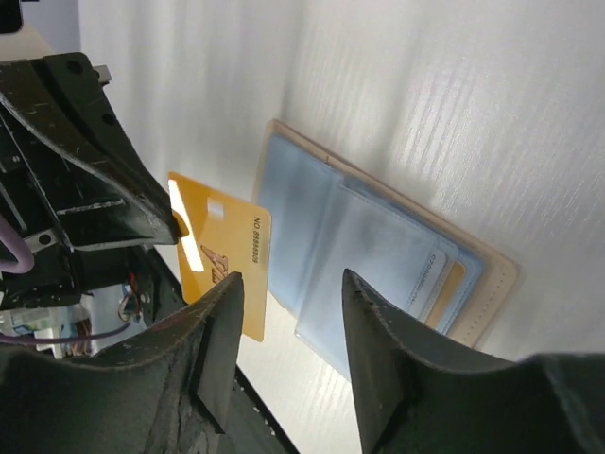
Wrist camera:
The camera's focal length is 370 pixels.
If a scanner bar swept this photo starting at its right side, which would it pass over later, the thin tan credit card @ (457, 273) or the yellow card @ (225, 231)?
the yellow card

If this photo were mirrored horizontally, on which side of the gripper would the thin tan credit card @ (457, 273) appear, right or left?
left

